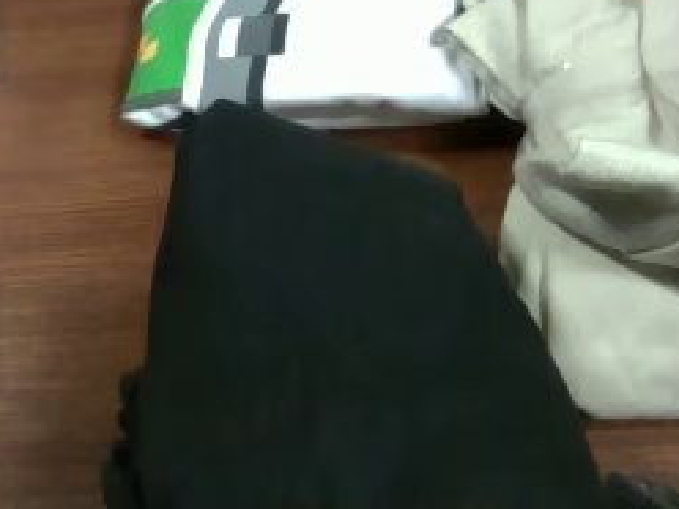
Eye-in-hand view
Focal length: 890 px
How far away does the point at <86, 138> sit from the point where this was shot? about 33cm
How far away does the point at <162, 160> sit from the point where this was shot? about 33cm
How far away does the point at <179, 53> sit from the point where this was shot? about 33cm
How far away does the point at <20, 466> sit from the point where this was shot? about 24cm
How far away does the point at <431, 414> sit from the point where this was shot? about 23cm
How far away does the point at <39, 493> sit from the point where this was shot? about 24cm
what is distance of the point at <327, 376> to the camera about 23cm
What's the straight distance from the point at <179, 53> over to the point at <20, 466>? about 16cm
